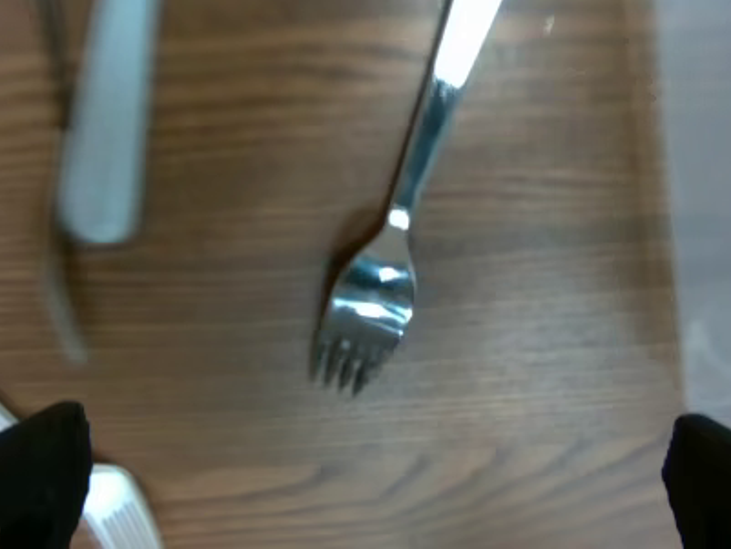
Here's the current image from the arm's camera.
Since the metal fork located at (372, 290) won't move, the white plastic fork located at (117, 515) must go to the right in the image to meet it.
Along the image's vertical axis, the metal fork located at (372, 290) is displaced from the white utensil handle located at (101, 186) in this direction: down.
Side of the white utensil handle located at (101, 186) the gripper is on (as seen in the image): right
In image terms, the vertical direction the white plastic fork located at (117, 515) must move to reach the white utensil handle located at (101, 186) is up.
